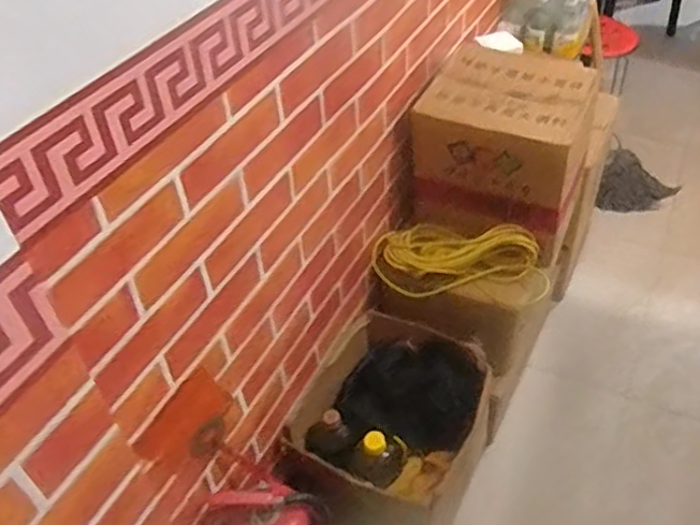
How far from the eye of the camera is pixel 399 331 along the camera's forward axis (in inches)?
58.62

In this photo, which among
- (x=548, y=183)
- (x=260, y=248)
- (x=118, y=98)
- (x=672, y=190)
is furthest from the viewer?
(x=672, y=190)

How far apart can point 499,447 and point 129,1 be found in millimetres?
1258

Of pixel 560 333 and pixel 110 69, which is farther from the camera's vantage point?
pixel 560 333

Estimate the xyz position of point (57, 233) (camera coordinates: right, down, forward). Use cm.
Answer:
(-27.0, -2.7, 72.9)

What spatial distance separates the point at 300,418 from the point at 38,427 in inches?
31.92

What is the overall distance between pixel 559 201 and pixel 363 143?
0.393m

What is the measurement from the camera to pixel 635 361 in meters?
1.715

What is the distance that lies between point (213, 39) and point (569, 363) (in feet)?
4.169

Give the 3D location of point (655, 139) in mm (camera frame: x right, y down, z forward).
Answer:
(1113, -454, 2427)

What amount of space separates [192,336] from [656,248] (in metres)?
1.531

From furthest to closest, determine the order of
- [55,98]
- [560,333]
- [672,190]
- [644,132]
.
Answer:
[644,132]
[672,190]
[560,333]
[55,98]

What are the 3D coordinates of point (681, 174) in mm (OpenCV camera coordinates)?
(1144, -307, 2284)

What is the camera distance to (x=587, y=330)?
1.826 meters

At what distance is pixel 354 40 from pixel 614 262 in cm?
119.6

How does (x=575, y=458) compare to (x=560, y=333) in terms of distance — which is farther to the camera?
(x=560, y=333)

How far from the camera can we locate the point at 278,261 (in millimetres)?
1135

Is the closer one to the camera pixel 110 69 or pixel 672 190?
pixel 110 69

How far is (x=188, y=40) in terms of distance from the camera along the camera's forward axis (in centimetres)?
80.0

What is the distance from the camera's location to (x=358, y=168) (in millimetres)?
1304

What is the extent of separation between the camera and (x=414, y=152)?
143.9cm

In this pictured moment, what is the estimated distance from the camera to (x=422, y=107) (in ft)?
4.504

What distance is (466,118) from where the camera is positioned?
135.1cm
